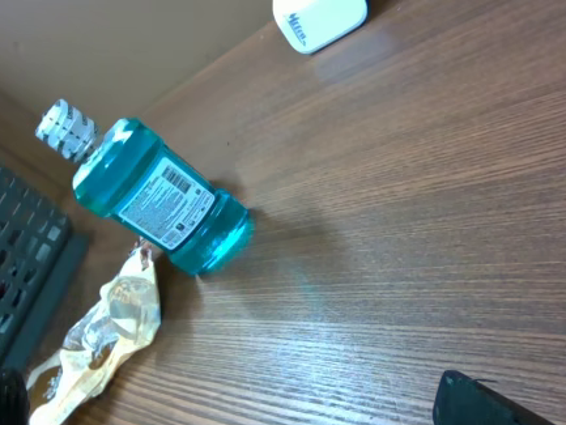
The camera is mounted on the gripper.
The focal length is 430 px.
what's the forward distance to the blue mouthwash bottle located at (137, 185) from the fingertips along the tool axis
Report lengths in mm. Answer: 231
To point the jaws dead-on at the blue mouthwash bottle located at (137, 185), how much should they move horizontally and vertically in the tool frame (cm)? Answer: 7.1 left, 2.7 down
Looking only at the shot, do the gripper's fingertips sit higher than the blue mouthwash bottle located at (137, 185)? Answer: no
